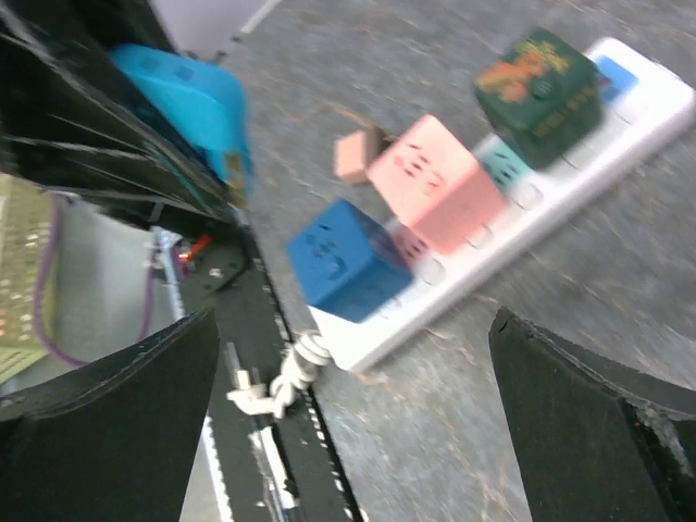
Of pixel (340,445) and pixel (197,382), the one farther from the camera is pixel (340,445).
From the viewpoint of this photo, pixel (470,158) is 28.1 cm away.
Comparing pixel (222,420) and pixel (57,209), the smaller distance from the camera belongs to pixel (222,420).
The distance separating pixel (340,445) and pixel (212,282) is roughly 22.7 cm.
